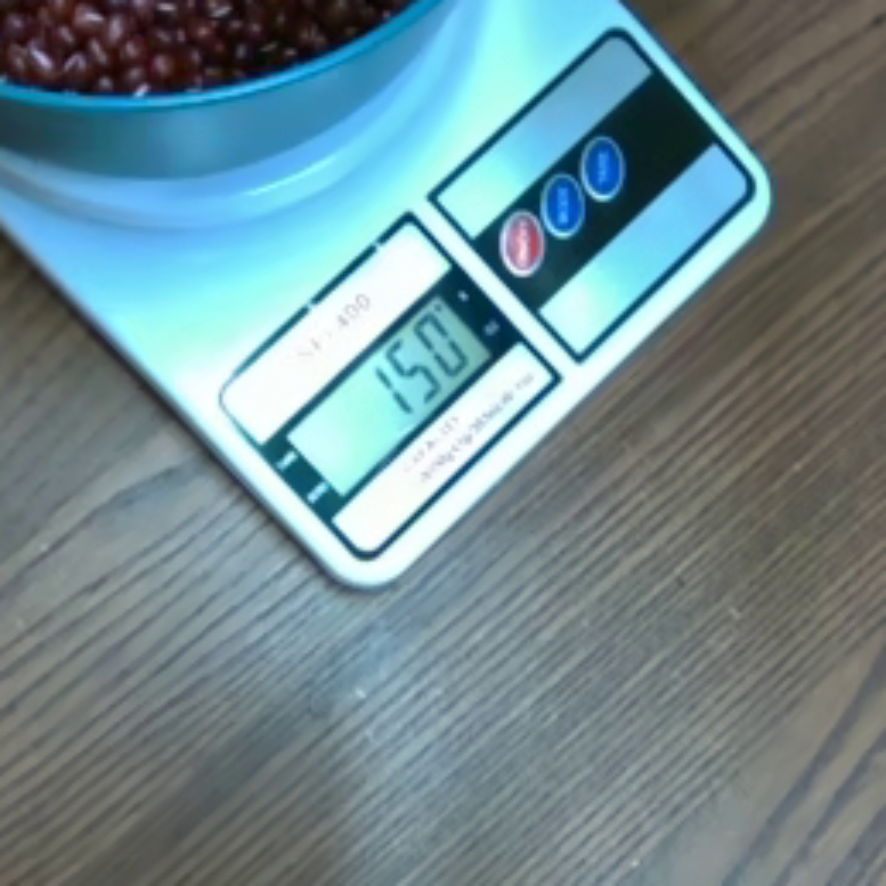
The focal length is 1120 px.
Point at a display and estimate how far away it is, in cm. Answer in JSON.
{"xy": [429, 357], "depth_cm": 27.0}
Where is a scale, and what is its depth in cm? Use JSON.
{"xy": [374, 295], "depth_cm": 26.8}
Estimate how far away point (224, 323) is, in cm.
26.5
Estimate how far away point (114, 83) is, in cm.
24.3
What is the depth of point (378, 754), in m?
0.277
